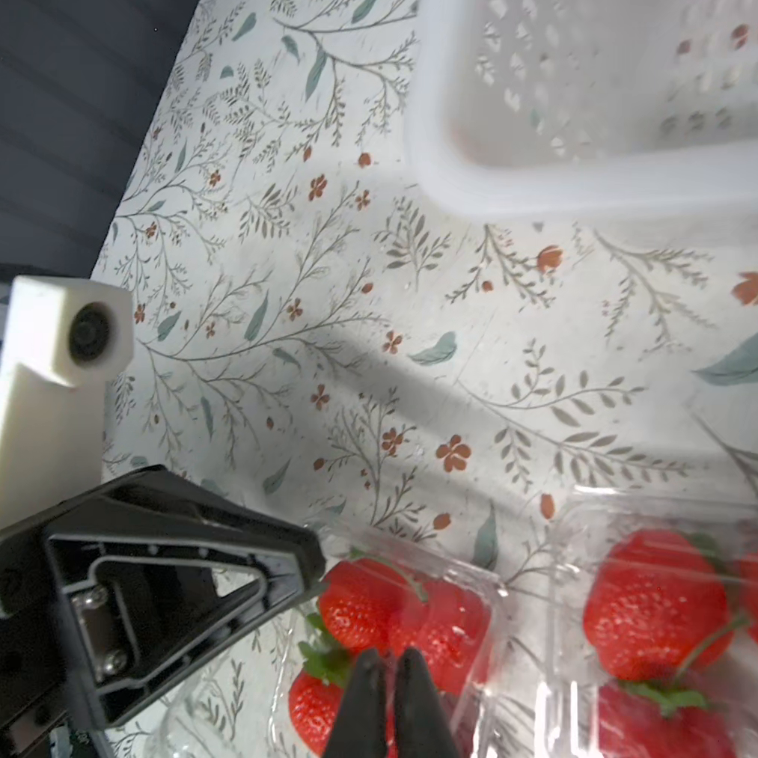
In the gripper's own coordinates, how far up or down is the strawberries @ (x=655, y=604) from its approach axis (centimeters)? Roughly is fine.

Down: 3 cm

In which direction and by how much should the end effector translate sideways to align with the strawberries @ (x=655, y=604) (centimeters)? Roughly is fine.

Right: 8 cm

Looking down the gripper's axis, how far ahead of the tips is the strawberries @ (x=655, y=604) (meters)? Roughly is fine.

0.04 m

